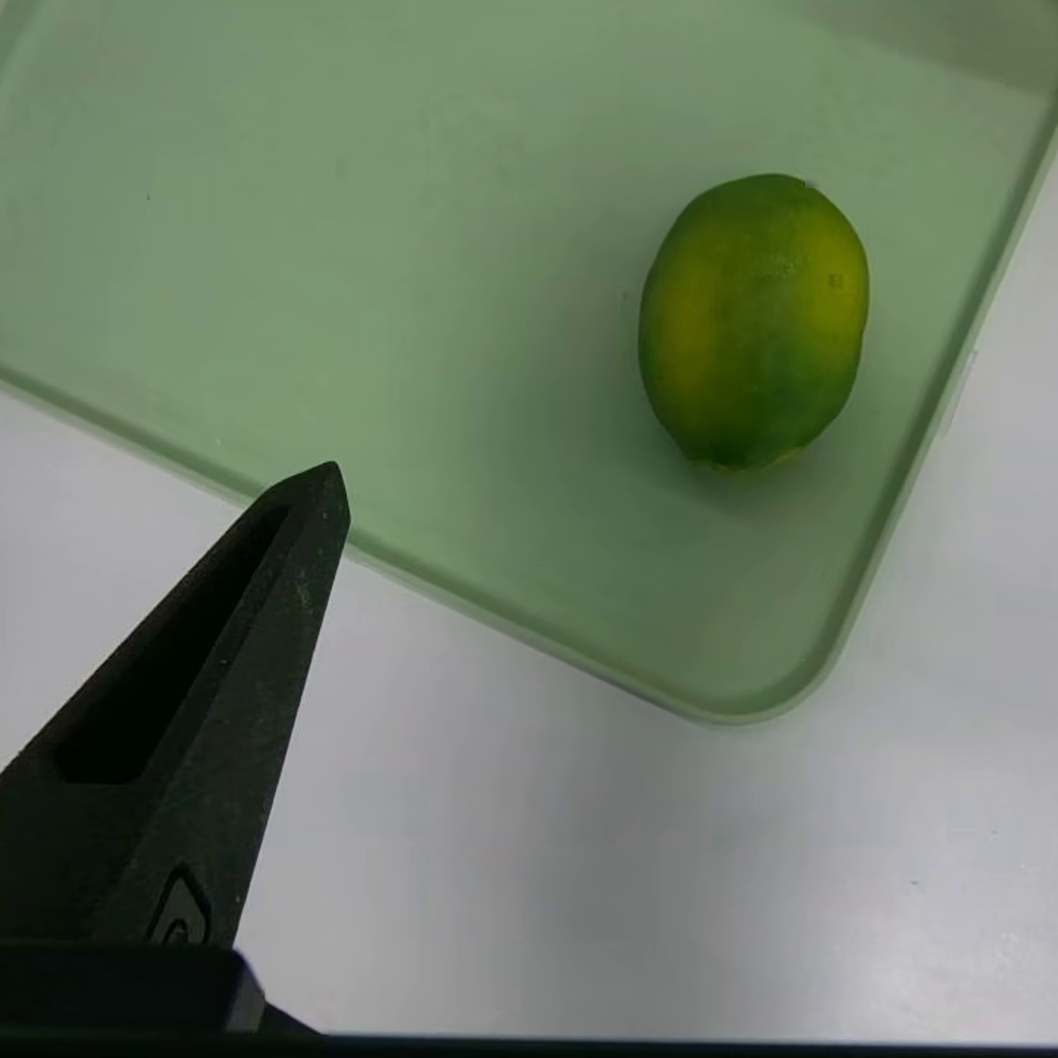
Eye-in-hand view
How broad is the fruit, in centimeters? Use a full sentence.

The fruit is roughly 6.1 centimeters across.

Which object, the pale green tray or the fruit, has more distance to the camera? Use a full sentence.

Of the pale green tray and the fruit, the one with the larger depth is the pale green tray.

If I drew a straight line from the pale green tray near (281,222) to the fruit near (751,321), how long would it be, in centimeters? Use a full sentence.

The distance of the pale green tray near (281,222) from the fruit near (751,321) is about 19.2 centimeters.

